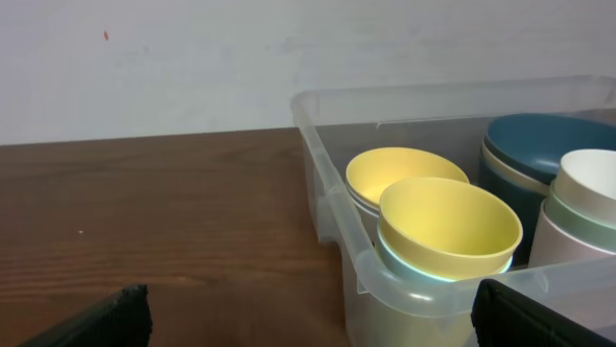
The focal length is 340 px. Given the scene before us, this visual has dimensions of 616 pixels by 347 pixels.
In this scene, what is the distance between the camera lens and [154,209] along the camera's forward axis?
414 millimetres

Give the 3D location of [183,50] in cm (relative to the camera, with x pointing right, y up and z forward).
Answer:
(-20.0, 19.6, 54.1)

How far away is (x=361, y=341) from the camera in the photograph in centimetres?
23.8

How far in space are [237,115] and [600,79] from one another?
51.3 centimetres

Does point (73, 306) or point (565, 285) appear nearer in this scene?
point (565, 285)

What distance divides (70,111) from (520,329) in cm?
67.8

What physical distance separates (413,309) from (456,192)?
10.6cm

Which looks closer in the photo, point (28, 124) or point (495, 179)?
point (495, 179)

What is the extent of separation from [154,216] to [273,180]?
0.158 meters

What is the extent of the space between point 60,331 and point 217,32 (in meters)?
0.542

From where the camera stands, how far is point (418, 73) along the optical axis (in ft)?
1.998

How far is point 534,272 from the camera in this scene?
0.150 m

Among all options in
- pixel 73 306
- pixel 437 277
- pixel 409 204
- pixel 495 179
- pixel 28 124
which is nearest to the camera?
pixel 437 277

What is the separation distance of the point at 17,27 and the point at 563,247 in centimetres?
71.4

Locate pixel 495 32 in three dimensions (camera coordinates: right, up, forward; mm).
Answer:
(326, 244, 592)

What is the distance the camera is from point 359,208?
316 millimetres

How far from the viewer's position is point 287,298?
299 mm

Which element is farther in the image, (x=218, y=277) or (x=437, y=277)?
(x=218, y=277)

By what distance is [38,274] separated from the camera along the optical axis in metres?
0.324

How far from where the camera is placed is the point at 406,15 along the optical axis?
55.9cm

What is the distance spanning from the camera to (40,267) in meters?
0.332

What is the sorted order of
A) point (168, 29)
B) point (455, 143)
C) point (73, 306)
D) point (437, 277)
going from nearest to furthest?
1. point (437, 277)
2. point (73, 306)
3. point (455, 143)
4. point (168, 29)

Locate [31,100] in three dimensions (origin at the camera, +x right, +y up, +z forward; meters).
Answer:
(-0.453, 0.119, 0.548)
